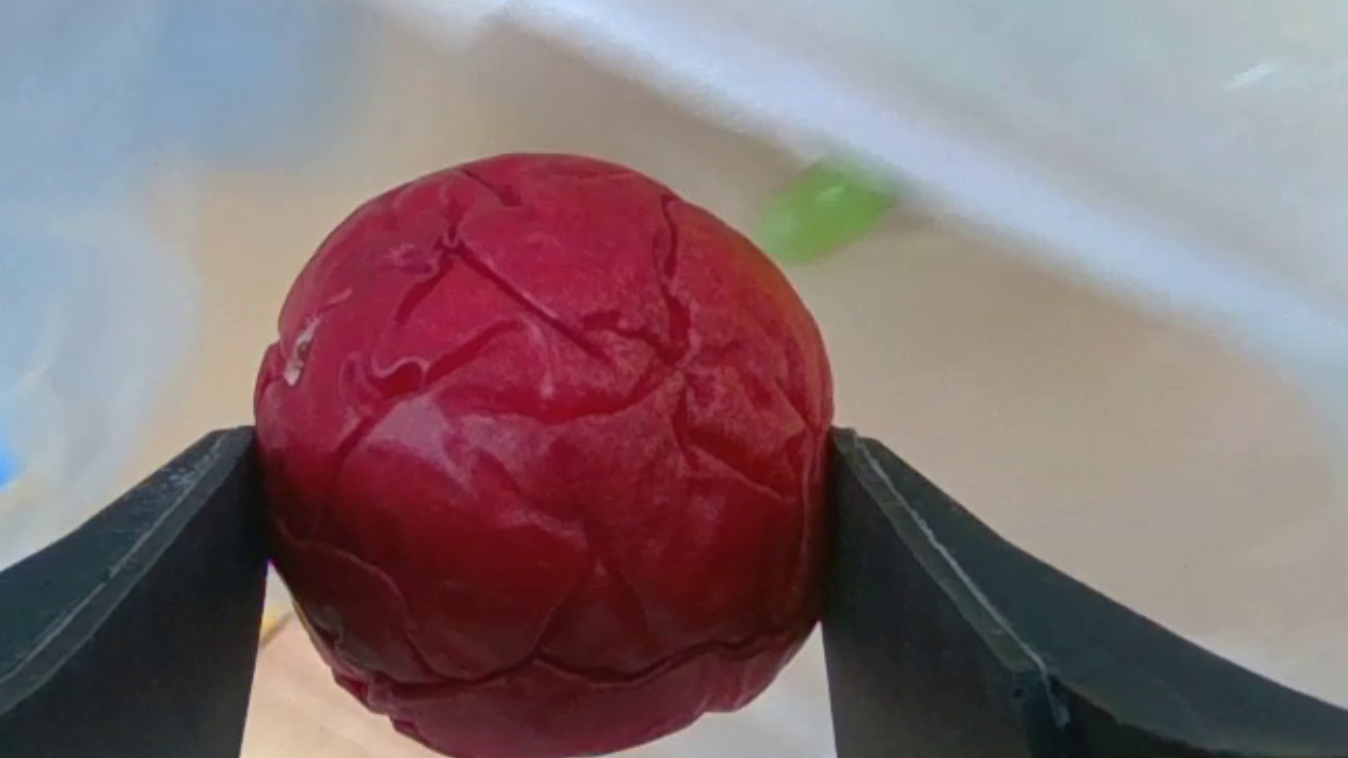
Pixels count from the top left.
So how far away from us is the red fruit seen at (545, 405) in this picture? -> About 12.1 cm
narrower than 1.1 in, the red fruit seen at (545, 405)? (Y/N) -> N
